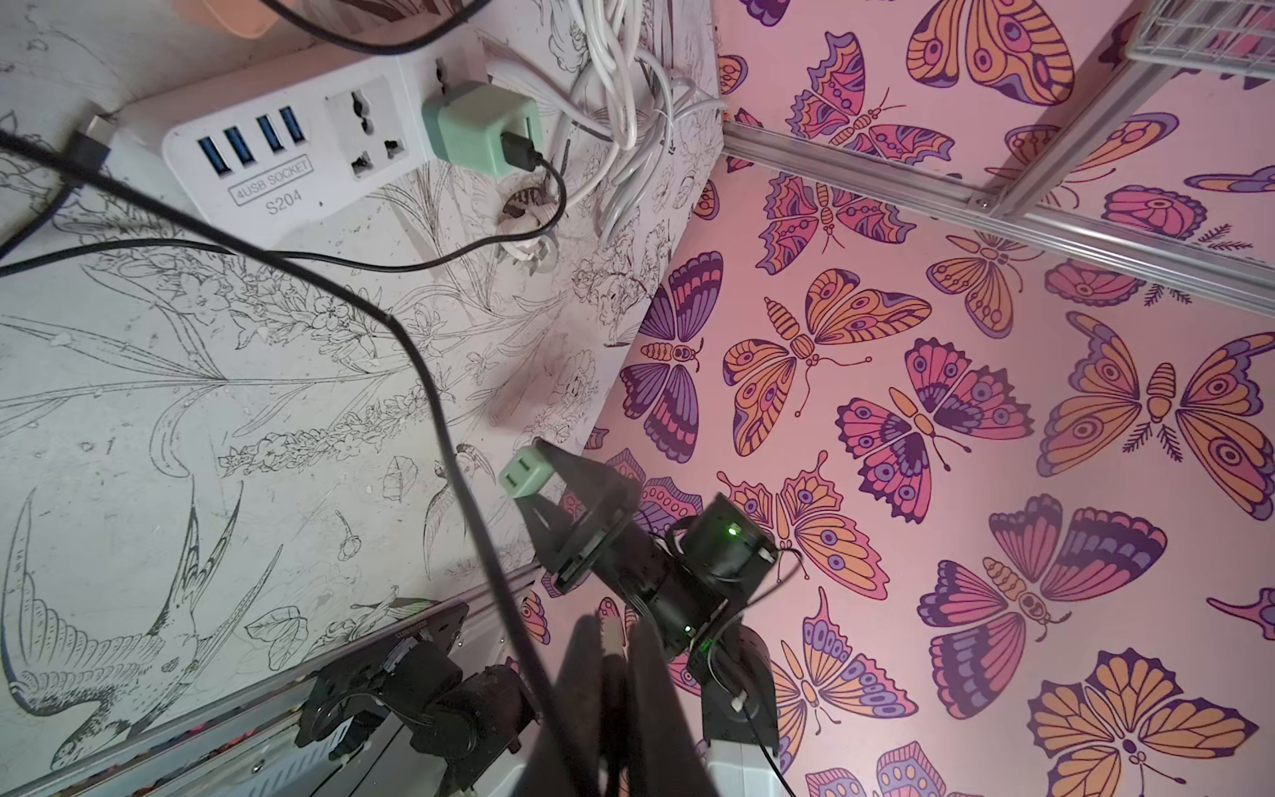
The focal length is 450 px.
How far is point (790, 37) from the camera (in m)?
0.540
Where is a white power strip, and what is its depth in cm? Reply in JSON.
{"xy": [289, 147], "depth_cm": 18.5}
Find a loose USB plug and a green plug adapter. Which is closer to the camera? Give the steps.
Loose USB plug: at (90, 139), depth ~ 15.6 cm
Green plug adapter: at (526, 472), depth ~ 40.9 cm
Compare the depths: 15.6 < 40.9
Answer: loose USB plug
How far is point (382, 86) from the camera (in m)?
0.207
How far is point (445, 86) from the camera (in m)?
0.235
